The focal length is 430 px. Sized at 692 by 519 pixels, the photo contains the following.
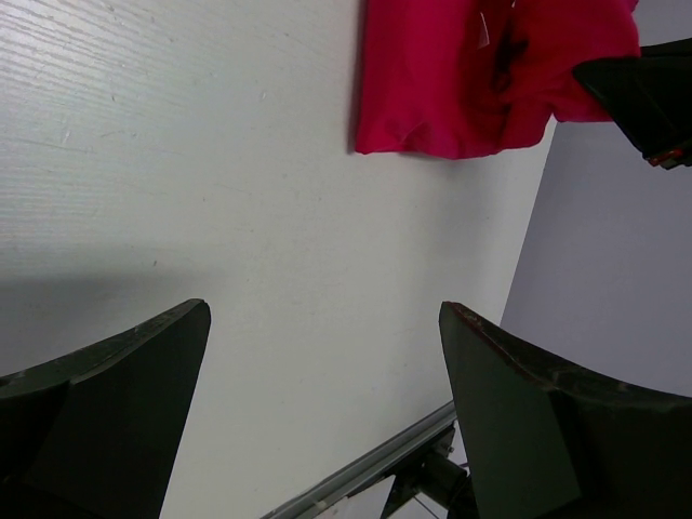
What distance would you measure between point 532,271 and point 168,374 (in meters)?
0.803

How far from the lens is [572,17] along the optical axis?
0.297 metres

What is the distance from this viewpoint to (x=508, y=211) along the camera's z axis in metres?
0.644

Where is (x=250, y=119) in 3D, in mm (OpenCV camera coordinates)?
(-53, -88, 258)

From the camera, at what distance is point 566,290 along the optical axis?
76.9 cm

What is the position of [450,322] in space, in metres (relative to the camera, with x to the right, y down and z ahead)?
(0.037, 0.019, 0.139)

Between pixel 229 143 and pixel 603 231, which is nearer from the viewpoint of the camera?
pixel 229 143

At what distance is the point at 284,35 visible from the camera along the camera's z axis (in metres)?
0.259

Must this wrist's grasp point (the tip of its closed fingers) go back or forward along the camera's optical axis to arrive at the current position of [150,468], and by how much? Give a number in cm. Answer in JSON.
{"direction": "back", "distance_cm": 4.2}

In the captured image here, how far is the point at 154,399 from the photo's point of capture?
109mm

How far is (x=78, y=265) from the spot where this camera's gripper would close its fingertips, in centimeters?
13.7

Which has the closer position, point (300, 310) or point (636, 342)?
point (300, 310)

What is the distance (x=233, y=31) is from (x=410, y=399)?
47.5 cm

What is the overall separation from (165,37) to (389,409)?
45.3cm

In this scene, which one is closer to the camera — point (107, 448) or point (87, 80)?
point (107, 448)

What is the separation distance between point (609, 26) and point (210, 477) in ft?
1.402

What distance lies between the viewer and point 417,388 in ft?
1.869

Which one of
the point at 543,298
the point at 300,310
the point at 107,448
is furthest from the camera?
the point at 543,298

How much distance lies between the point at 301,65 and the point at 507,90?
192 mm

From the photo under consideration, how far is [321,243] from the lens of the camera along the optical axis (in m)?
0.340

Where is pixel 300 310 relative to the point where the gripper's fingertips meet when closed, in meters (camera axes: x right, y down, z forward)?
(-0.025, 0.021, 0.193)

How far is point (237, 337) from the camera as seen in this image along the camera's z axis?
300 millimetres

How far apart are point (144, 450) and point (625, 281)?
810 mm

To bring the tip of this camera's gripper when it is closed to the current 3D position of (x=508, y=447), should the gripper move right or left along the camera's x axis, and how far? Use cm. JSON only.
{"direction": "right", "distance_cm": 4.2}

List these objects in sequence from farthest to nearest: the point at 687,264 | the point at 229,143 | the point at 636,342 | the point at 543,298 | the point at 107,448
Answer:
the point at 543,298 > the point at 636,342 > the point at 687,264 > the point at 229,143 > the point at 107,448

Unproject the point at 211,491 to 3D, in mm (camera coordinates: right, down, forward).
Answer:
(-97, 175, 324)

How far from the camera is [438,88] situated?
1.089 feet
